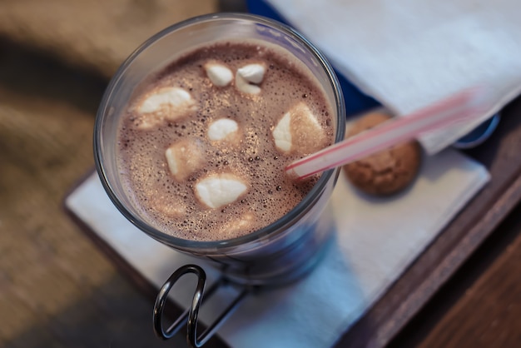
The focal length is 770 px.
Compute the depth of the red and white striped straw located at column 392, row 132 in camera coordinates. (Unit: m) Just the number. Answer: 0.221
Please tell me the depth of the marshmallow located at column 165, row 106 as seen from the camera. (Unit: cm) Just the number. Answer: 29.1
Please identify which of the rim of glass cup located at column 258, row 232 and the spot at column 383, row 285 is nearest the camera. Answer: rim of glass cup located at column 258, row 232
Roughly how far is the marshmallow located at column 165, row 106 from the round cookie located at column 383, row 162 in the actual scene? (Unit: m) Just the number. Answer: 0.099
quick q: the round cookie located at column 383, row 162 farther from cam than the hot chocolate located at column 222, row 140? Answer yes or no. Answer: yes
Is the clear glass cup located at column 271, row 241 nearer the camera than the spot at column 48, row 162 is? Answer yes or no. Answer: yes
